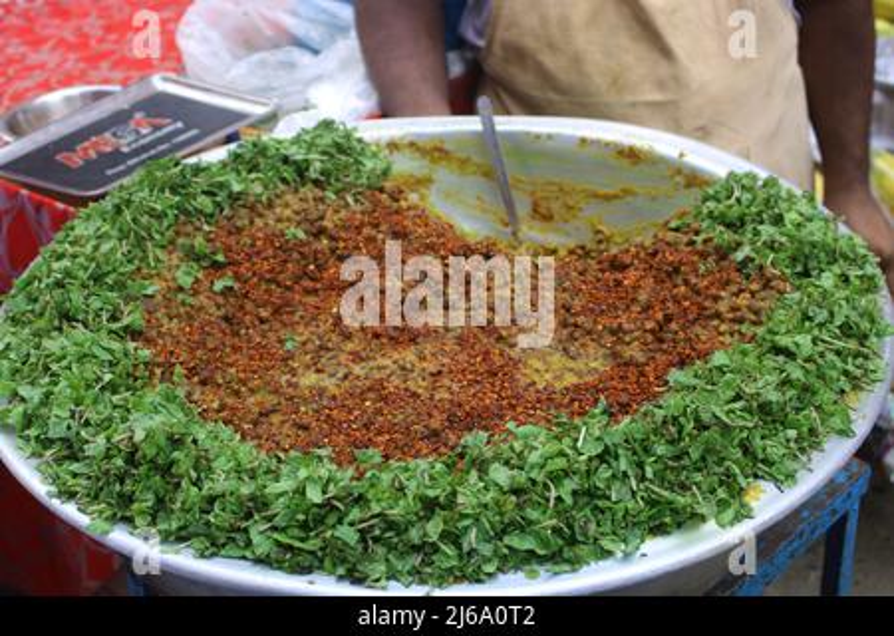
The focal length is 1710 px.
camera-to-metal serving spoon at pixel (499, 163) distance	1.51 m.
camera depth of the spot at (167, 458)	1.17 m.
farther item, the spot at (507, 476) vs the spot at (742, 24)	The spot at (742, 24).
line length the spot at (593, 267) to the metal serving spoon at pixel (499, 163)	0.14 m.
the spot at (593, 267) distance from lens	1.44 m.
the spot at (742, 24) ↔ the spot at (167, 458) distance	0.73 m.
